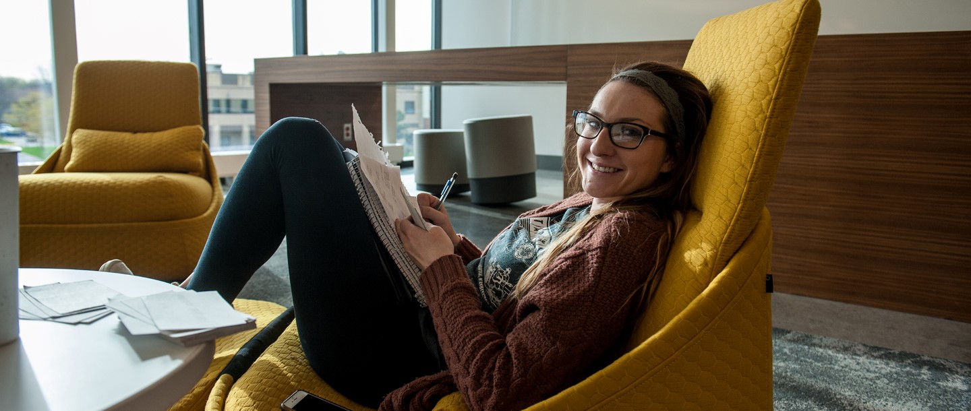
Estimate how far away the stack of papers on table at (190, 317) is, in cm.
75.6
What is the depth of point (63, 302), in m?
0.865
